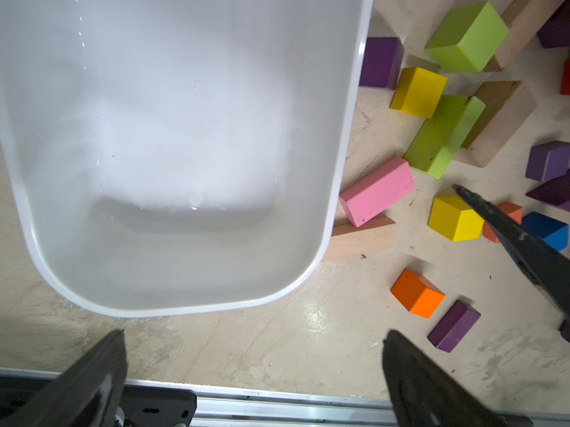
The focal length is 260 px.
Suppose the image were accidentally flipped top-to-bottom. On which side of centre would the green cube seen at (471, 33) then be, left or right?
=> right
Viewed upside down, would the pink block seen at (387, 185) look higher in the photo than the green cube seen at (471, 33)?
=> yes
Would pushing the pink block seen at (387, 185) toward the gripper mean moving it leftward in the camera's view?
=> yes
